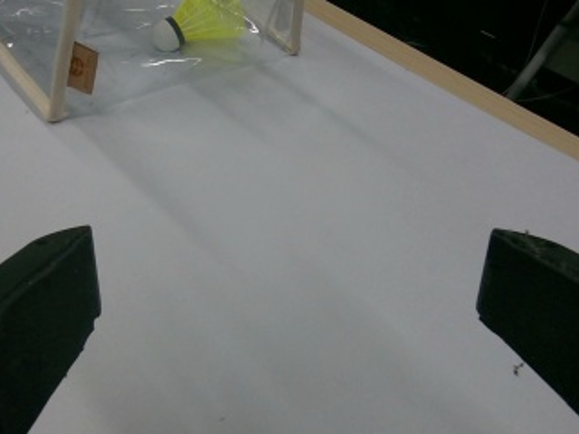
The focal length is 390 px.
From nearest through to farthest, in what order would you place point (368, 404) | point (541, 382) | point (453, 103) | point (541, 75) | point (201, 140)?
point (368, 404) → point (541, 382) → point (201, 140) → point (453, 103) → point (541, 75)

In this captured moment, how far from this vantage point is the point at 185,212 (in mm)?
245

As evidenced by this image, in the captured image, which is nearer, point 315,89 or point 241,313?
point 241,313

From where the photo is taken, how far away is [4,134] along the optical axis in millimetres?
255

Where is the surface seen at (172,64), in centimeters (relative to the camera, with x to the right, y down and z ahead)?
(-10.6, -13.9, 34.7)

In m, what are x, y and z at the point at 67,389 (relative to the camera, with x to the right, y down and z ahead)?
(-0.101, 0.079, 0.168)

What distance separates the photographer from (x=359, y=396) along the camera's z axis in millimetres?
196

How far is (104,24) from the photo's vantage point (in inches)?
14.49

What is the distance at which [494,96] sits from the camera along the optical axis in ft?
1.514

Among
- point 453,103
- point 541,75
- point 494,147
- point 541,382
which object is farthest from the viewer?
point 541,75

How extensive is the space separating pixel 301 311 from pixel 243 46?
287 mm

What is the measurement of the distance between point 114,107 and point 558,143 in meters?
0.426

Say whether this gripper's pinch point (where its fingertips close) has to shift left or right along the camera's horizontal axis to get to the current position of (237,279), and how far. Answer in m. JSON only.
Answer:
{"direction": "left", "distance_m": 0.028}

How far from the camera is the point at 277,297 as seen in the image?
0.724ft

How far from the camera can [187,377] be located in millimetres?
184

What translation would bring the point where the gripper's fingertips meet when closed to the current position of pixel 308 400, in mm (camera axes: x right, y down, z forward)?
(10, 80, 77)

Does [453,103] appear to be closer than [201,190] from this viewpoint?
No

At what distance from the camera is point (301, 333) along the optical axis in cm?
21.0

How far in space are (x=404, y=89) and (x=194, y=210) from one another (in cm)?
25.3

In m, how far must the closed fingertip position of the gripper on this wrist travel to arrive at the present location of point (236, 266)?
0.120

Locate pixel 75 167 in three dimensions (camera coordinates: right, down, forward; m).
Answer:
(-0.143, -0.033, 0.250)

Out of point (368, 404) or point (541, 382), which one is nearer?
point (368, 404)

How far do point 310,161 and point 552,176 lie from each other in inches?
8.01

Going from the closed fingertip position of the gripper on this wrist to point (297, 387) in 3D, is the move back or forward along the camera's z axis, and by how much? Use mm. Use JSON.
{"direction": "forward", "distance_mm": 79}

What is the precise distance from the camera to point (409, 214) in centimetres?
28.3

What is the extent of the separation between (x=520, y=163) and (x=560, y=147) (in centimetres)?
10.9

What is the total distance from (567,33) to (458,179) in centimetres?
139.8
